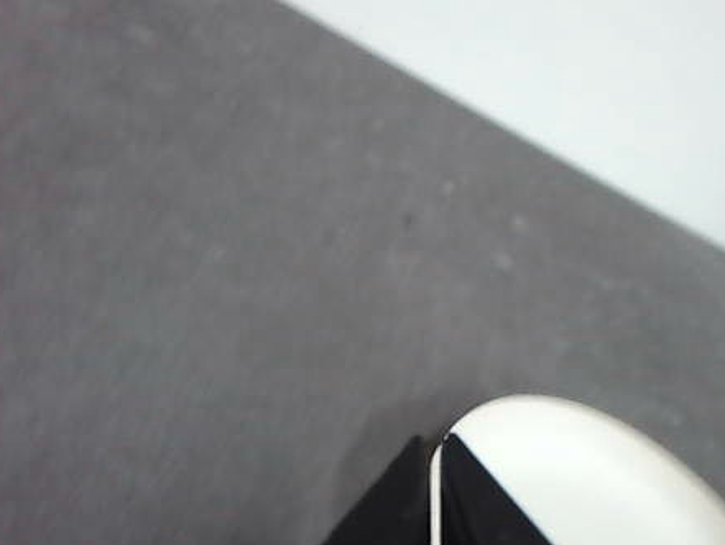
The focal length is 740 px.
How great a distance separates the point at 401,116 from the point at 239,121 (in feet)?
0.598

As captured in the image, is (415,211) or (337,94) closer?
(415,211)

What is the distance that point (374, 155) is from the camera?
0.548 m

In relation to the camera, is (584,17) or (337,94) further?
(584,17)

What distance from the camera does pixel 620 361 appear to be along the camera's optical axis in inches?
19.12

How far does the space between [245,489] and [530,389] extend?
0.191 meters

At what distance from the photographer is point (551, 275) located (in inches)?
21.08

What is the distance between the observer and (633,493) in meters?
0.365

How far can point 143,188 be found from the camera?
0.392 metres

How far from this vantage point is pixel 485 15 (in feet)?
2.177

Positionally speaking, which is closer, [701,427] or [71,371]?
[71,371]

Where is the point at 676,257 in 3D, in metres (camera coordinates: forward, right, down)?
(0.688, 0.299, -0.014)

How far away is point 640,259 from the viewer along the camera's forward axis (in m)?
0.640

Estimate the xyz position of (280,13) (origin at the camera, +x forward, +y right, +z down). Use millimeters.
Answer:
(678, -72, -230)

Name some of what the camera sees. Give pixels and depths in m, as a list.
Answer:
- white plate (622, 526): 0.353 m

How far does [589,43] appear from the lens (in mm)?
662

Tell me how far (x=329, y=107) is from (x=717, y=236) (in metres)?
0.437

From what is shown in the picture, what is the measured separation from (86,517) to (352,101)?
42.9 cm
